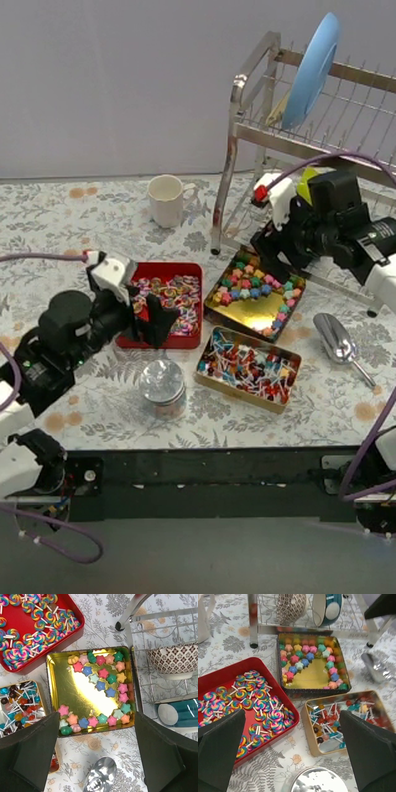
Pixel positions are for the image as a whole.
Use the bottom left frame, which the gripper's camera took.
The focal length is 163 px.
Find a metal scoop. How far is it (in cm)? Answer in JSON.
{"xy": [100, 777], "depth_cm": 32.8}
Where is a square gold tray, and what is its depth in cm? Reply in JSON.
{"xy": [73, 693], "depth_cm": 36.4}
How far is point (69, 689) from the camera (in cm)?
36.3
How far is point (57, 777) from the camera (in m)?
0.368
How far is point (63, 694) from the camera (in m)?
0.360
